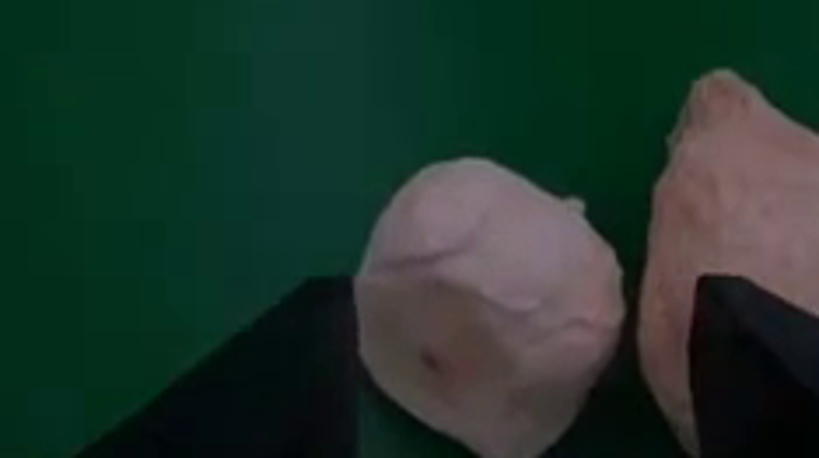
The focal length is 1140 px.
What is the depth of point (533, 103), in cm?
18.3
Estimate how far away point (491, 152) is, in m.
0.18
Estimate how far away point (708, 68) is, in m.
0.19
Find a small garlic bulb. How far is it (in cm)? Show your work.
Pixel: (488, 305)
Opposite edges: (370, 238), (600, 372)
Span in pixels = √((600 − 370)² + (372 − 238)²) = 266 px
Real span ≈ 3.2 cm
Distance from the camera = focal length × real span ÷ span in pixels = 1140 × 3.2 ÷ 266 = 13.7 cm
